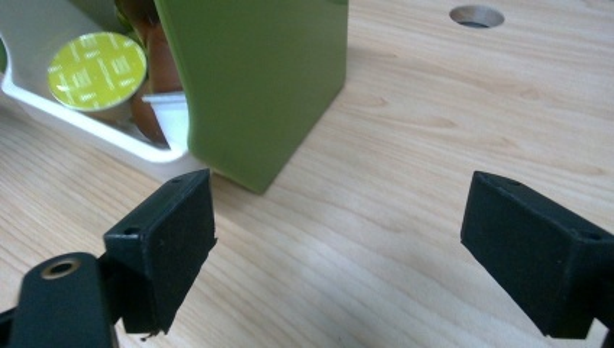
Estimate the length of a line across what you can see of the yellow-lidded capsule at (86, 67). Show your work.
Physical size ≈ 5.2 cm
Opposite edges: (54, 56), (140, 87)
Size in the image = √((140 - 54)² + (87 - 56)²) = 91 px
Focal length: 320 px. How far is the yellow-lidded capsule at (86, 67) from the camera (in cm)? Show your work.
Depth = focal length · physical size / size in the image = 320 · 5.2 / 91 = 18.3 cm
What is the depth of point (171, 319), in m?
0.07
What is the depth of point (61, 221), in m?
0.18
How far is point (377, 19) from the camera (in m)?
0.31
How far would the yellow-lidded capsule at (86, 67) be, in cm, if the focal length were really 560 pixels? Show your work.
Depth = focal length · physical size / size in the image = 560 · 5.2 / 91 = 32.0 cm
